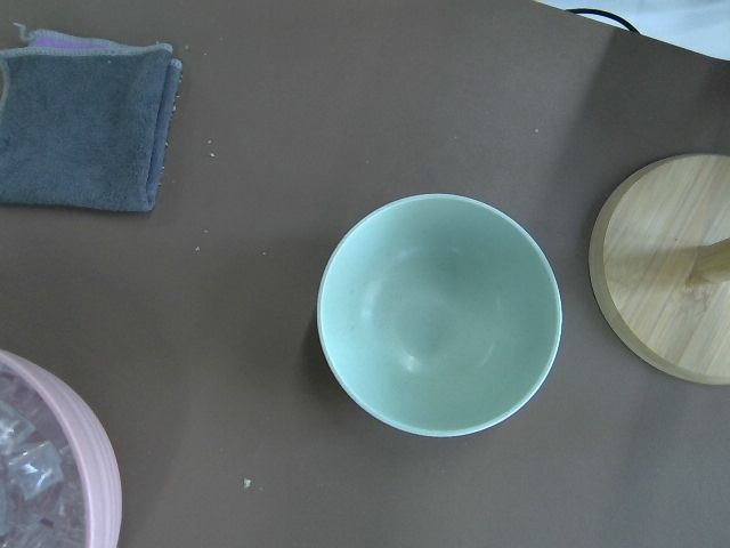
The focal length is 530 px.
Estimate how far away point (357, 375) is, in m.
0.30
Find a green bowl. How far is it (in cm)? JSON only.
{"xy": [439, 316], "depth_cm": 33.9}
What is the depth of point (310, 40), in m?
0.39
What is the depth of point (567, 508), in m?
0.32
